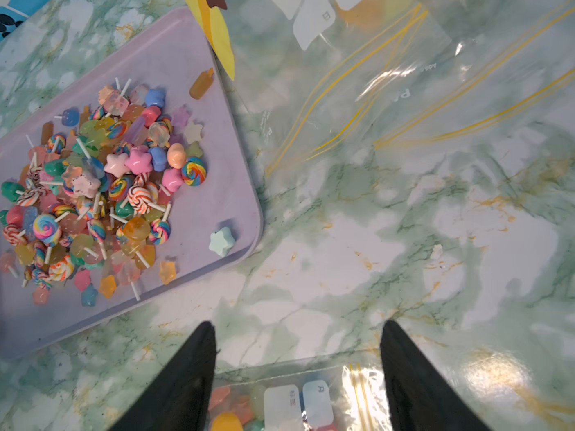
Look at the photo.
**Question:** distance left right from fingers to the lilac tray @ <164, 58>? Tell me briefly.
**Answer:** 14.6cm to the left, approximately.

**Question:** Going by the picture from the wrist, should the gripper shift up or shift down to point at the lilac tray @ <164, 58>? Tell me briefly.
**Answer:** That's a move up.

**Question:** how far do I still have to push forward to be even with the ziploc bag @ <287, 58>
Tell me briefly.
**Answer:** 22.3cm forward.

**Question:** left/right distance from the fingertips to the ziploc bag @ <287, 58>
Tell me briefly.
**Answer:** Close to 0.5cm to the left.

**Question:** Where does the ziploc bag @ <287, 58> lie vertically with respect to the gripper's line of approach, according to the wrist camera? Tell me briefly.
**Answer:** Should be 6.8cm up.

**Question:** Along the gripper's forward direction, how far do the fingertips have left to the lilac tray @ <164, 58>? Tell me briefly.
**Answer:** 27.3cm forward.

